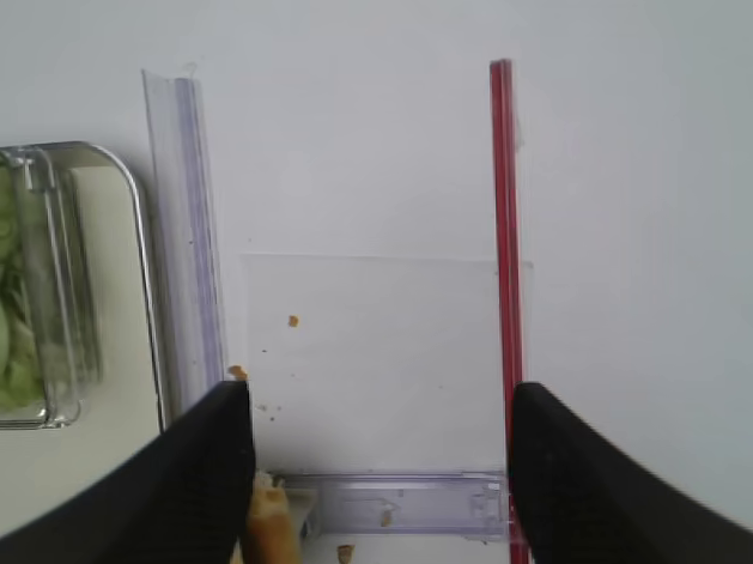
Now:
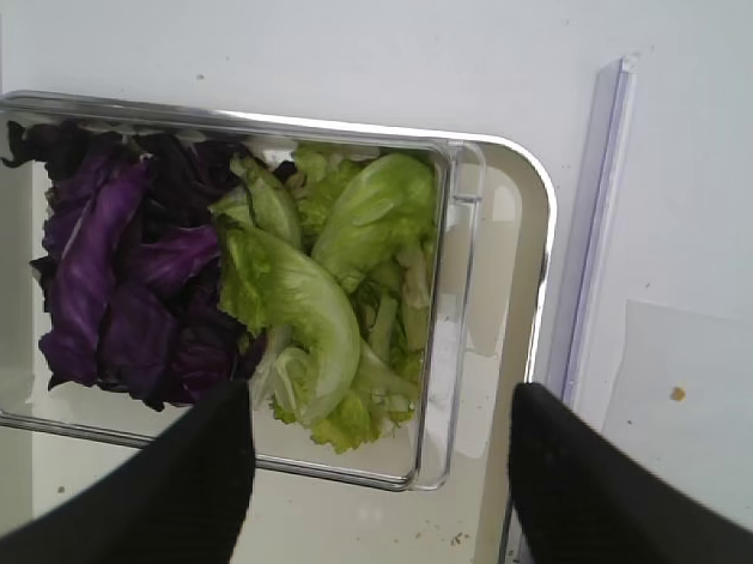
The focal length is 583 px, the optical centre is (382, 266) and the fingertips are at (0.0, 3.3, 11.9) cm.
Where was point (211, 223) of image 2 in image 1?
out of view
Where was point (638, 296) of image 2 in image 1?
[246, 249]
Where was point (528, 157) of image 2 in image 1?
[106, 152]
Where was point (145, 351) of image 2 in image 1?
out of view
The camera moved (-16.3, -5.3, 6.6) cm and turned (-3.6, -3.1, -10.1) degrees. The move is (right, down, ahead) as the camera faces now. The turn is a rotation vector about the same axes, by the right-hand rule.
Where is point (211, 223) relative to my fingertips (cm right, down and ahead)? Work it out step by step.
Match in image 1: out of view, so can't triangulate
Estimated depth ≈ 25.5 cm
Right of the camera = (x − centre x) × depth / focal length = (211 − 382) × 25.5 / 583 = -7.5 cm
Down from the camera = (y − centre y) × depth / focal length = (223 − 266) × 25.5 / 583 = -1.9 cm
From the fingertips = (right, down, depth) − fingertips = (-7.5, -1.9, 25.5) − (0.0, 3.3, 11.9) = (-7.5, -5.2, 13.6) cm
If I closed now, would that point be between the fingertips? no
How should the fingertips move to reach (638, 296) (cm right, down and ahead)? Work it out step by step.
Match in image 1: (246, 249)
Lens distortion: small
With the camera's turn undone = (246, 249) rotated by (3.6, 3.1, 10.1) degrees = (286, 192)
Disparity in x = 286 − 638 = -352 px
Pixels from centre = 286 − 382 = -96 px
Depth = (focal length × move right − pixels from centre × move ahead) / disparity = (583 × (-16.3) − (-96) × 6.6) / (-352) = (-9502.9 − (-633.6)) / (-352) = -8869.3 / (-352) = 25.2 cm
Right of the camera = (x − centre x) × depth / focal length = (638 − 382) × 25.2 / 583 = 11.1 cm
Down from the camera = (y − centre y) × depth / focal length = (296 − 266) × 25.2 / 583 = 1.3 cm
From the fingertips = (right, down, depth) − fingertips = (11.1, 1.3, 25.2) − (0.0, 3.3, 11.9) = (11.1, -2.0, 13.3) cm
If I closed now, would that point be between the fingertips? no
